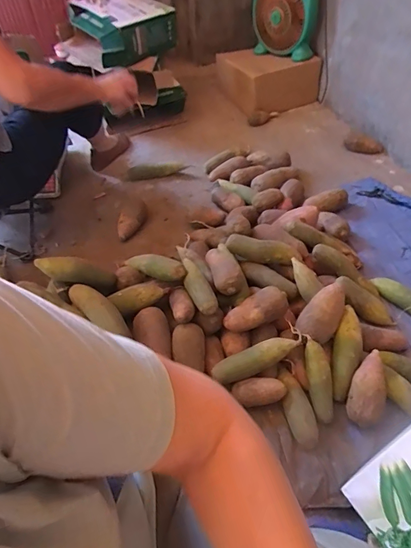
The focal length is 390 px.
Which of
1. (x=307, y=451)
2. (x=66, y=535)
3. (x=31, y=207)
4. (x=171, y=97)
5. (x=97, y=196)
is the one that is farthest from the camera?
(x=171, y=97)

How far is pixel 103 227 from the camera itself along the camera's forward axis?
4.104 feet

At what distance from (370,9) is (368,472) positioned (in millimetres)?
1457

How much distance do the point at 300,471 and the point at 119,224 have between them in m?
0.853

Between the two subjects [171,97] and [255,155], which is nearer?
[255,155]

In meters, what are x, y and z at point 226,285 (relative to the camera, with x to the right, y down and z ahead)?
(0.048, 0.028, 0.897)

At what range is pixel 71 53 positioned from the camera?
1.406 metres

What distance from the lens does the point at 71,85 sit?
2.878ft

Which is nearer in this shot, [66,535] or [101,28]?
[66,535]

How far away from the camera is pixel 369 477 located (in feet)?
2.123

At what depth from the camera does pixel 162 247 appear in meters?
1.239

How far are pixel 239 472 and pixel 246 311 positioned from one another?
0.631m

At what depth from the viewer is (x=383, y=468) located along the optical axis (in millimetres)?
632

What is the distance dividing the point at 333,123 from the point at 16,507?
1722 mm

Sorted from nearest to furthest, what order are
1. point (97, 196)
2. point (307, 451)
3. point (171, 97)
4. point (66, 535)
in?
point (66, 535)
point (307, 451)
point (97, 196)
point (171, 97)

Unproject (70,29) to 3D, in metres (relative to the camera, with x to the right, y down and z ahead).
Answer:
(-0.449, -0.809, 1.322)

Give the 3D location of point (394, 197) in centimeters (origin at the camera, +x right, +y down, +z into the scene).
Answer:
(62.5, -25.0, 130.1)

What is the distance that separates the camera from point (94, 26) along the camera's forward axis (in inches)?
48.95

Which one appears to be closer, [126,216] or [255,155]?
[126,216]

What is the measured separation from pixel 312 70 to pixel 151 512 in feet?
5.513

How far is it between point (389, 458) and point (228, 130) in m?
1.337

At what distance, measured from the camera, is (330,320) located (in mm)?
866

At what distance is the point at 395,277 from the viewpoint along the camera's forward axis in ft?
3.607
